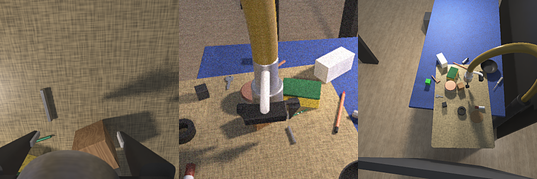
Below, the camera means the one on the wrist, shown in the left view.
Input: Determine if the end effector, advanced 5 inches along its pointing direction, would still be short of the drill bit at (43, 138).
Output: No
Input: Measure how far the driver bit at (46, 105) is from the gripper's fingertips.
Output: 6.3 centimetres
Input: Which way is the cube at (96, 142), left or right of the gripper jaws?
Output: Right
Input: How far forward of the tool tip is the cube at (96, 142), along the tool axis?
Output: 0.7 centimetres
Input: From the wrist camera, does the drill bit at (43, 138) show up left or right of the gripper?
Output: Left
